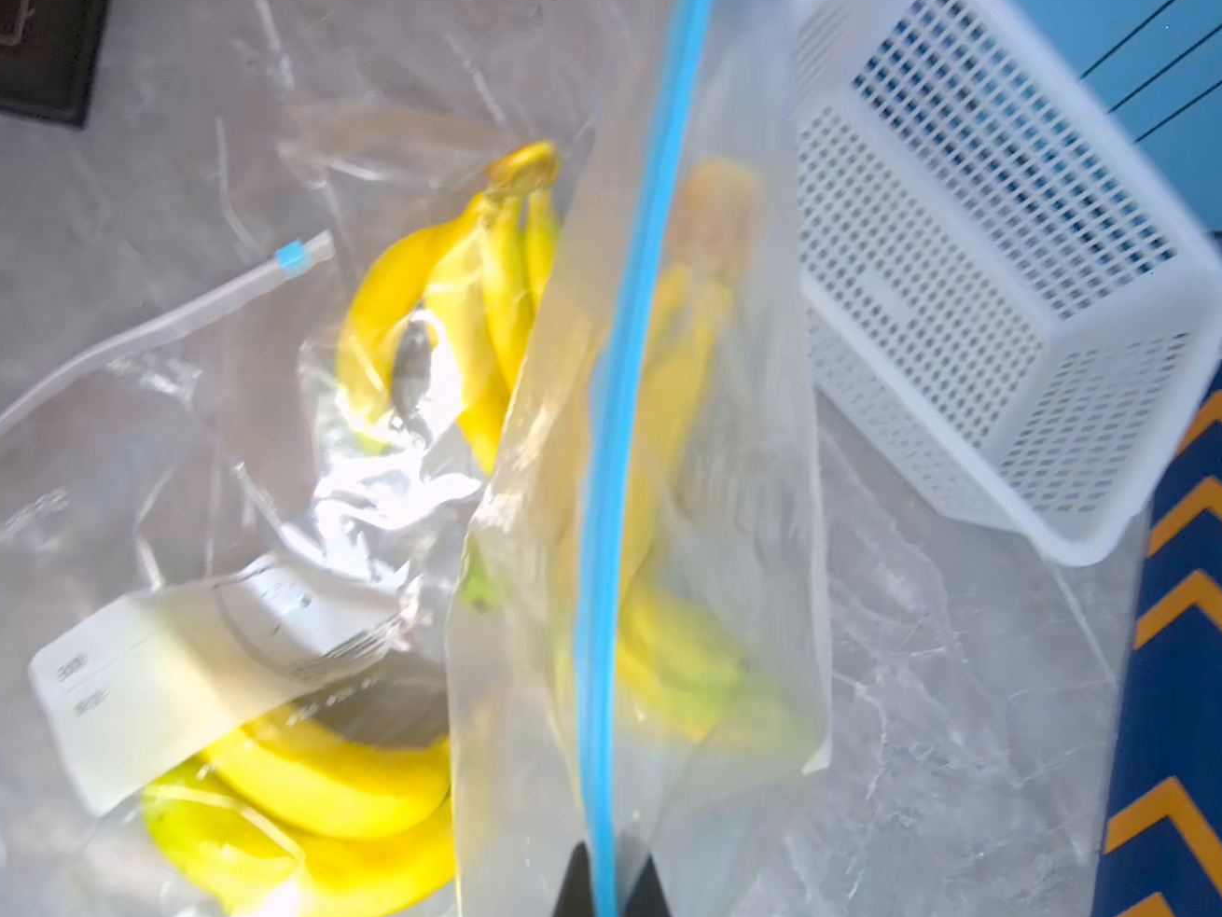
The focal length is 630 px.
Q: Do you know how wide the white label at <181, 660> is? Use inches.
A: About 2.7 inches.
